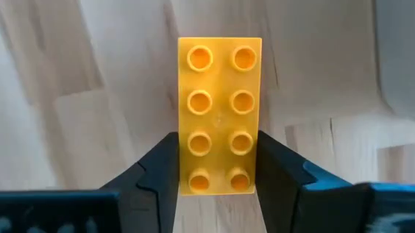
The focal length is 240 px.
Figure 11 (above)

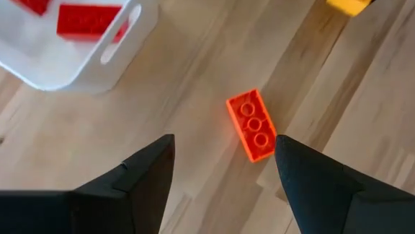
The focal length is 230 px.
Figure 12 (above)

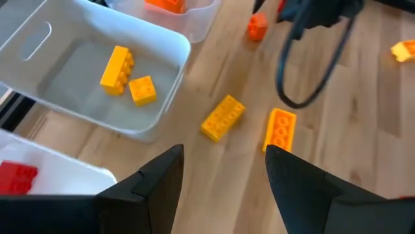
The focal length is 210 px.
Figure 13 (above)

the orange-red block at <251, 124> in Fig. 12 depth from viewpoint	22.6 cm
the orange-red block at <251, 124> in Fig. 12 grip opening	3.4 cm
